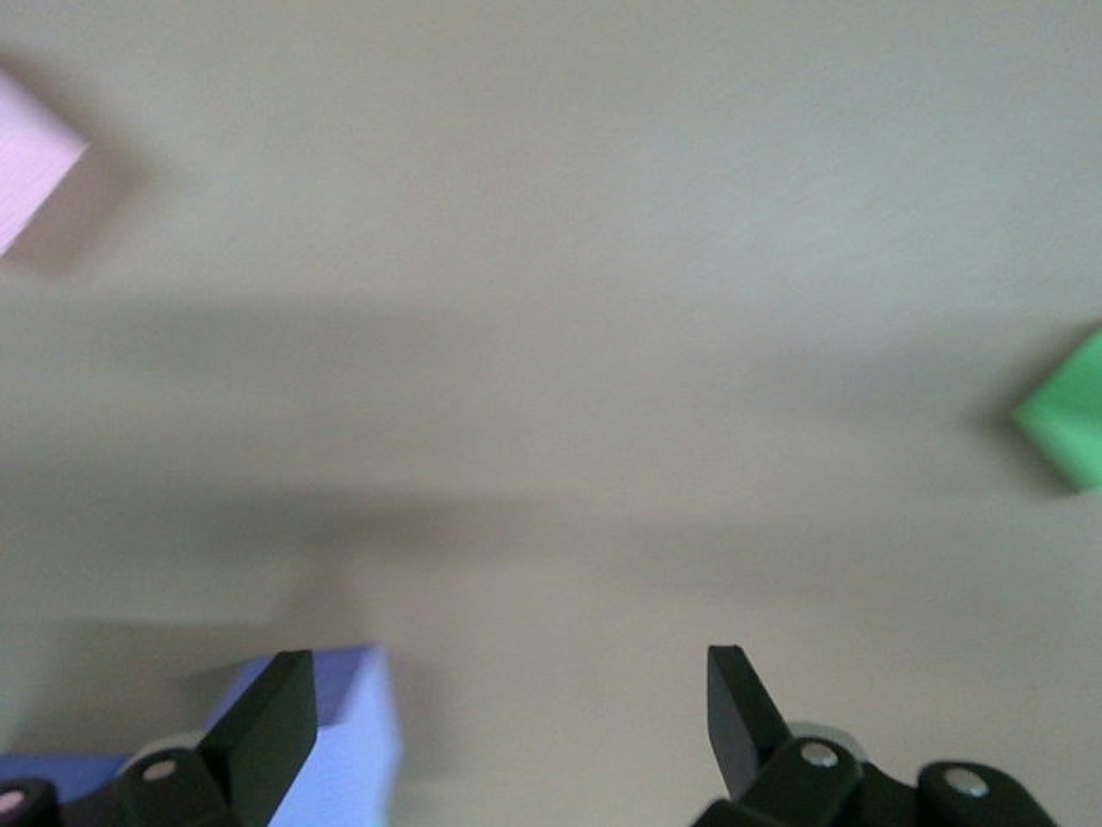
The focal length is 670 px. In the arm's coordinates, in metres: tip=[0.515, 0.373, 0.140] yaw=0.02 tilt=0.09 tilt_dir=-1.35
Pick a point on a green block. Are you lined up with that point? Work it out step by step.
Green block: pixel (1061, 414)
Spot straight below the gripper: (522, 486)
Gap right in the picture ≈ 0.244 m
Gap up in the picture ≈ 0.029 m
Picture right, in the arm's axes = (cos(yaw), sin(yaw)) = (cos(0.02), sin(0.02)) = (1.000, 0.020)
Picture up, in the arm's axes = (-sin(yaw), cos(yaw)) = (-0.020, 1.000)
Move = gap right × picture right + gap up × picture up = 0.244 × (1.000, 0.020) + 0.029 × (-0.020, 1.000) = (0.243, 0.034) m
Goal = tip + move = (0.515, 0.373) + (0.243, 0.034) = (0.758, 0.407) m
Distance to move = √(0.243² + 0.034²) = 0.245 m
Lined up (within 0.02 m)? 0.245 ≥ 0.02, so no
